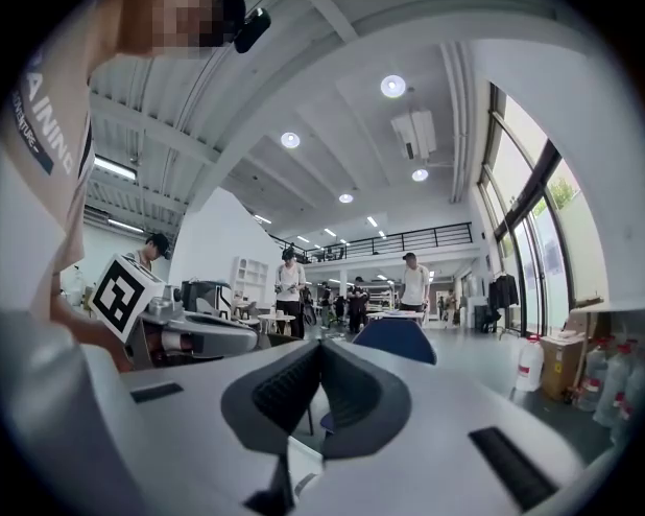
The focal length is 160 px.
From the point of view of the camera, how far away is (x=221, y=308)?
2348mm

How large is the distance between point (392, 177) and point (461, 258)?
12.958ft

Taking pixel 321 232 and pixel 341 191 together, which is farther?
pixel 321 232

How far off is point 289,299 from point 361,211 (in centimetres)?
555.5

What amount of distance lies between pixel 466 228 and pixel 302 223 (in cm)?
722.2

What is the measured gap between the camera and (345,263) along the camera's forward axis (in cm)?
630.7

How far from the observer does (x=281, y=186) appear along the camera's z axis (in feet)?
20.889

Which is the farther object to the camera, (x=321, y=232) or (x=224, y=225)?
(x=321, y=232)

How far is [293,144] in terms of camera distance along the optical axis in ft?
13.066

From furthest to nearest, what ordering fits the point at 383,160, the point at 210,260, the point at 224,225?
the point at 383,160
the point at 224,225
the point at 210,260

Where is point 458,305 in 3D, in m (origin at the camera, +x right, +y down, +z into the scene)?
(5.654, 1.943, 5.130)

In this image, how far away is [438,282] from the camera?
5893mm

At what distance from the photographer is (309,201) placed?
741.8cm

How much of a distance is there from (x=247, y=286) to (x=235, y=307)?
3.217ft

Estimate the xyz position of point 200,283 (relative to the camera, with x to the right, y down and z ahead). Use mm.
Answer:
(-2048, 420, 2244)

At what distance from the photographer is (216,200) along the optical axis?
342.9 cm

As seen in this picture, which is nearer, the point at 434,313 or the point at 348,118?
the point at 348,118

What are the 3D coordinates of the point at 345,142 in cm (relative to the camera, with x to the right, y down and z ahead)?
(75.6, -377.2, 445.4)

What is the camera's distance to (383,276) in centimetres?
660.6

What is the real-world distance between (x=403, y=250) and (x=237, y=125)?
5.890 meters

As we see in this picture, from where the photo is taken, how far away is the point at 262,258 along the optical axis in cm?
457.0

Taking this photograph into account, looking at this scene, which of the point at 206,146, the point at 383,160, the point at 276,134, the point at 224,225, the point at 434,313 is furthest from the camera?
the point at 434,313

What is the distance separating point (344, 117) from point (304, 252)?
18.846 feet
